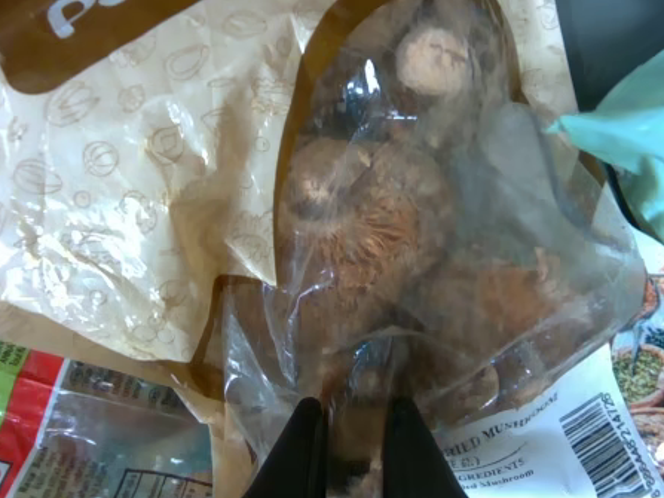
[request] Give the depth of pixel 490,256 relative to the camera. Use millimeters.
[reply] 112 millimeters
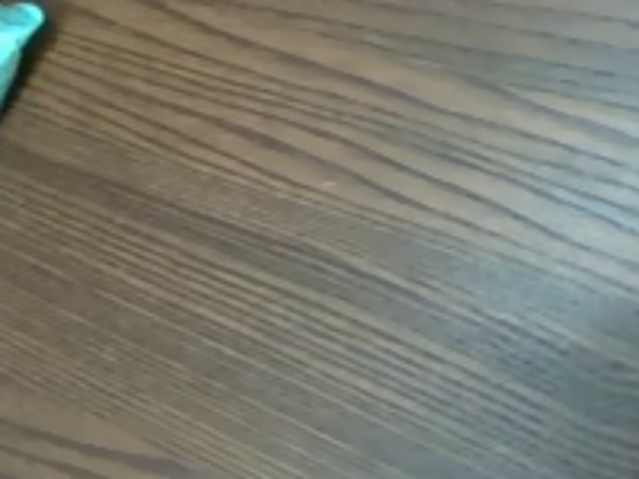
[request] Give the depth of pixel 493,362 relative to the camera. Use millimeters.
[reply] 345 millimeters
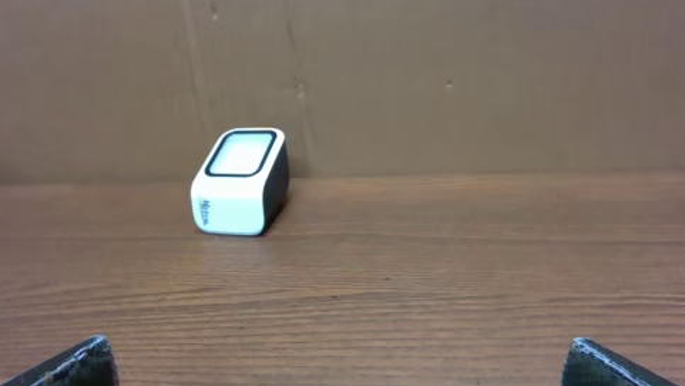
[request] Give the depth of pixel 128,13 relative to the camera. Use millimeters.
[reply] 616 millimeters
